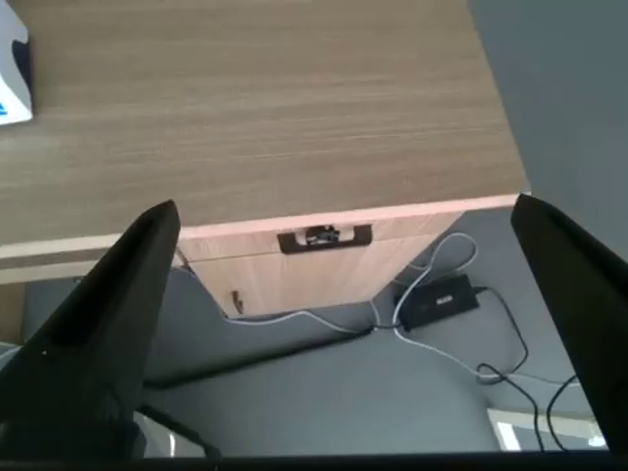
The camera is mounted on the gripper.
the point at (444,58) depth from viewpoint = 48.7 cm
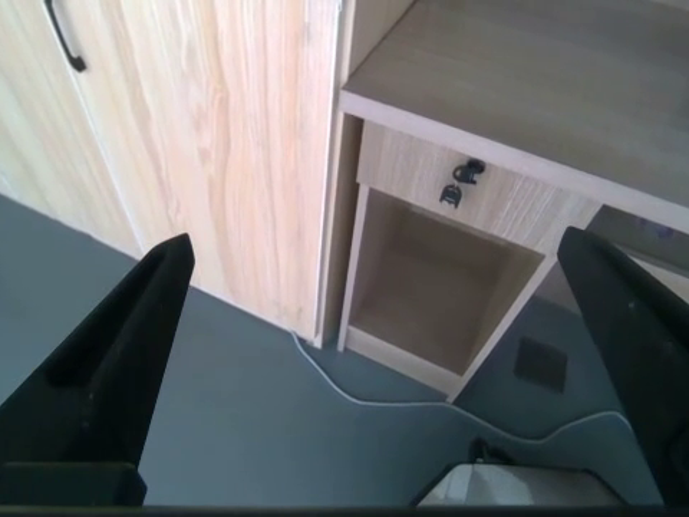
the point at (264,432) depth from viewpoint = 100.3 cm
